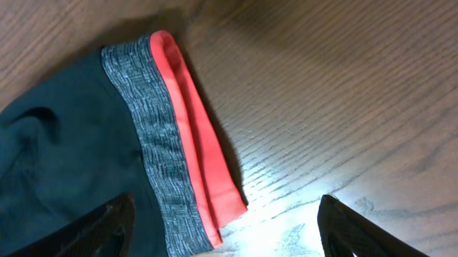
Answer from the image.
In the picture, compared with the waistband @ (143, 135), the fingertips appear lower.
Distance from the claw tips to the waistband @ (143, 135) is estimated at 0.125 metres.
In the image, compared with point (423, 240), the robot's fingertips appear higher.
